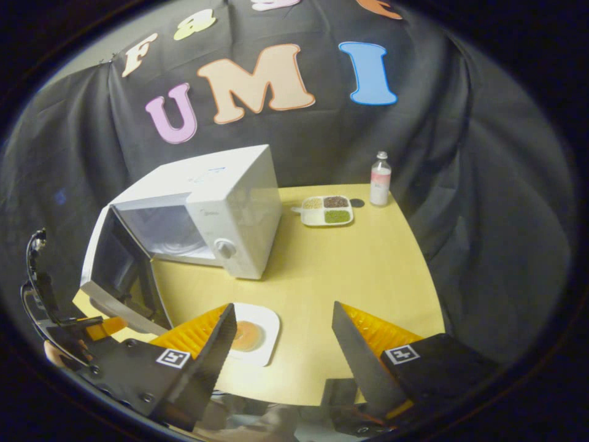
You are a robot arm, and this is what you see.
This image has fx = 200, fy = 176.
What distance separates the small bottle at pixel (380, 178) from the camera? Tell me briefly.
I'd say 53.4 centimetres.
Between the food at pixel (247, 333) and the white plate at pixel (267, 350), what's the distance? Tell me briefly.
approx 5.3 centimetres
If I'm looking through this camera, how far away is the white microwave at pixel (233, 202)? Tell me briefly.
Close to 30.8 centimetres.
